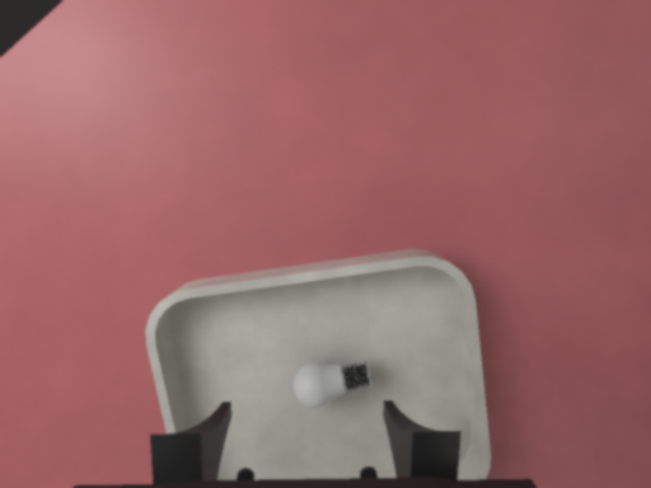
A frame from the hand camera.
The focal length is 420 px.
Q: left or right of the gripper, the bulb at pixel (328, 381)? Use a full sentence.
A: Horizontally, the bulb at pixel (328, 381) is offset from the gripper to the right.
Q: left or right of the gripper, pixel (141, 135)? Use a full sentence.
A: Horizontally, pixel (141, 135) is offset from the gripper to the left.
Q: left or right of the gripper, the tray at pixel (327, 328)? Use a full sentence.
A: Horizontally, the tray at pixel (327, 328) is offset from the gripper to the right.
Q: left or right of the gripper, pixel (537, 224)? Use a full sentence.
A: Horizontally, pixel (537, 224) is offset from the gripper to the right.
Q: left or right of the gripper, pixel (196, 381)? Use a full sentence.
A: Horizontally, pixel (196, 381) is offset from the gripper to the left.
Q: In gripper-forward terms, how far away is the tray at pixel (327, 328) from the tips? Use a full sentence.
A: To be level with the tray at pixel (327, 328), the gripper must still advance 4.0 in.
